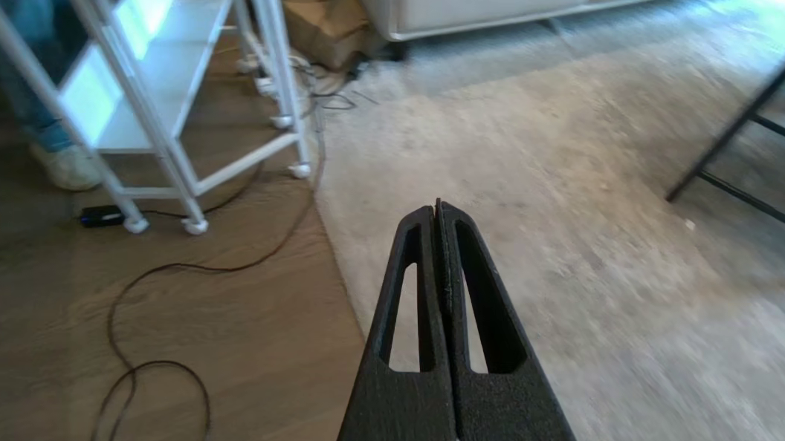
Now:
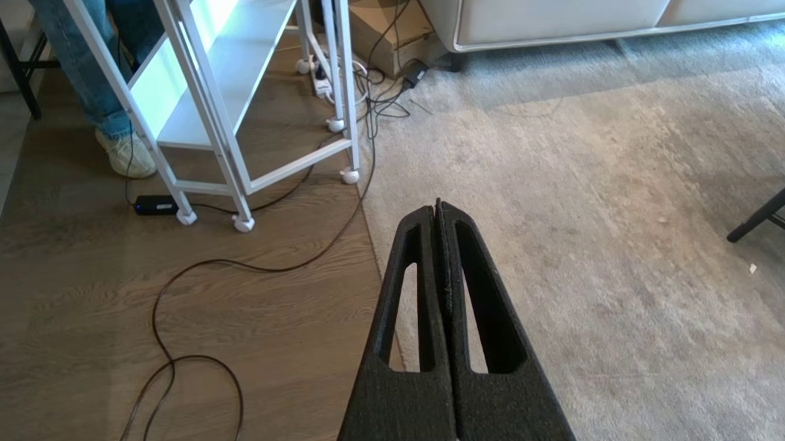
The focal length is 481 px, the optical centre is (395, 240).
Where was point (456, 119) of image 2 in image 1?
[401, 106]
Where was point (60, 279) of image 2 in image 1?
[7, 300]
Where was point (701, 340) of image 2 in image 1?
[647, 295]
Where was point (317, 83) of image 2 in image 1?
[259, 82]
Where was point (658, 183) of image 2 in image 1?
[598, 152]
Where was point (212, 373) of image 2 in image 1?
[176, 377]
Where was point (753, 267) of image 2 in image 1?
[690, 223]
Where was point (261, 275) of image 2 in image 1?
[217, 275]
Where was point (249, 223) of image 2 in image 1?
[201, 225]
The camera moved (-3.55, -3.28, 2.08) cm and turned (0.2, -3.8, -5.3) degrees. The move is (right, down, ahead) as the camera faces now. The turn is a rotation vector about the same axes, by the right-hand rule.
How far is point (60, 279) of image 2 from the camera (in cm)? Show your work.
Match in image 1: (7, 300)
Lens distortion: small
Without the rotation = (7, 300) rotated by (-0.2, 3.8, 5.3) degrees = (53, 266)
Disparity in y = 266 − 279 = -13 px
Pixels from centre = 266 − 240 = 26 px
Depth = (focal length × move down − pixels from centre × move ahead) ÷ disparity = (481 × (-3.28) − 26 × 2.08) ÷ (-13) = (-1577.68 − 54.08) ÷ (-13) = -1631.76 ÷ (-13) = 125.5 cm
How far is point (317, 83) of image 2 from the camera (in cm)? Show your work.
Match in image 1: (259, 82)
Lens distortion: small
Without the rotation = (259, 82) rotated by (-0.2, 3.8, 5.3) degrees = (308, 76)
Disparity in x = 308 − 317 = -9 px, too small to triangulate
Estimated depth ≈ 163.9 cm
